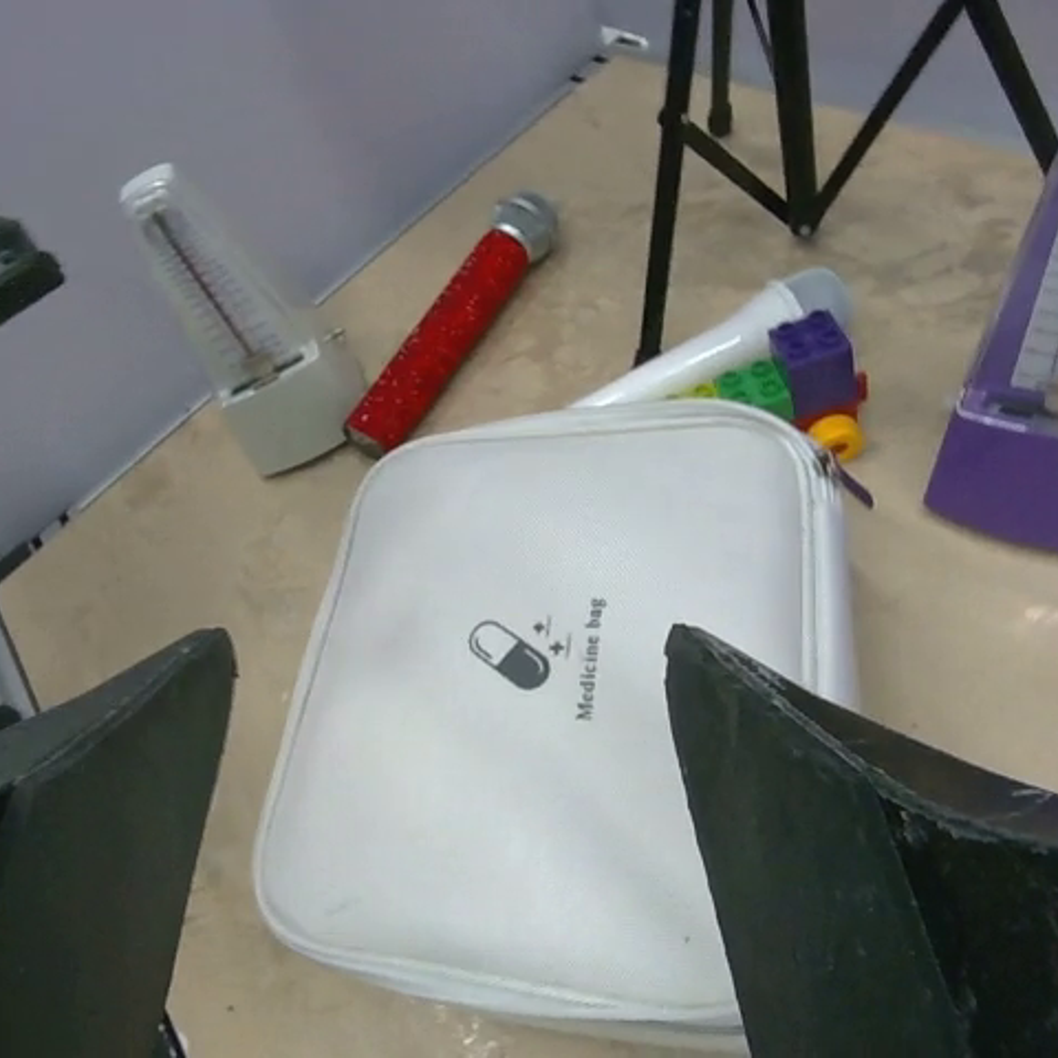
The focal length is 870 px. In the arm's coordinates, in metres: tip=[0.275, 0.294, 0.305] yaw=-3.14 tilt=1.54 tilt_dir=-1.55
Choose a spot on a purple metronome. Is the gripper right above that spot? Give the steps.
Purple metronome: at (1039, 452)
Spot straight below the gripper: (664, 918)
Offset right in the picture ≈ 0.179 m
Offset up in the picture ≈ 0.174 m
Picture right, in the arm's axes = (cos(yaw), sin(yaw)) = (cos(-3.14), sin(-3.14)) = (-1.000, -0.002)
Picture up, in the arm's axes = (-sin(yaw), cos(yaw)) = (0.002, -1.000)
Move = offset right · picture right + offset up · picture up = 0.179 · (-1.000, -0.002) + 0.174 · (0.002, -1.000) = (-0.179, -0.174) m
Target = tip + move = (0.275, 0.294) + (-0.179, -0.174) = (0.096, 0.120) m
Distance to move = √((-0.179)² + (-0.174)²) = 0.250 m
Lined up (within 0.02 m)? 0.250 ≥ 0.02, so no
